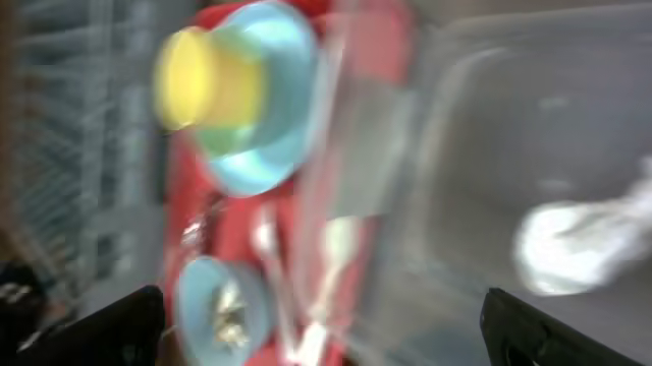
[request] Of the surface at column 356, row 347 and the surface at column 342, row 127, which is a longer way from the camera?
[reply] the surface at column 356, row 347
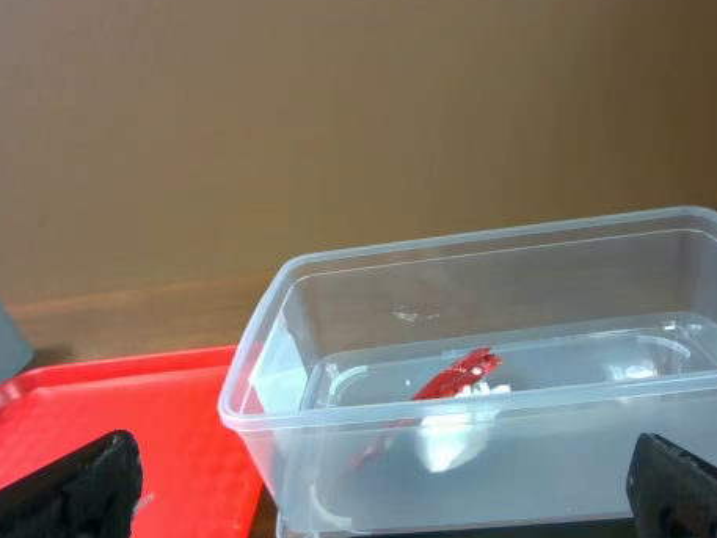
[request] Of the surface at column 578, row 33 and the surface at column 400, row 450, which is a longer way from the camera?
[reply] the surface at column 578, row 33
